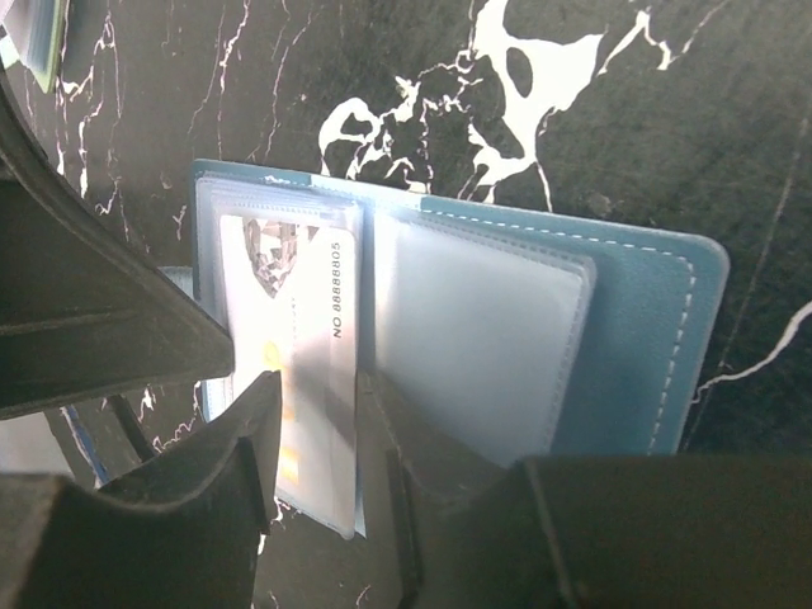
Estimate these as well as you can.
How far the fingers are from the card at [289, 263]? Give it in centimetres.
3.3 cm.
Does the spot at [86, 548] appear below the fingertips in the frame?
Yes.
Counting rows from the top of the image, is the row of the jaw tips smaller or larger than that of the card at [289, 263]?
Larger.
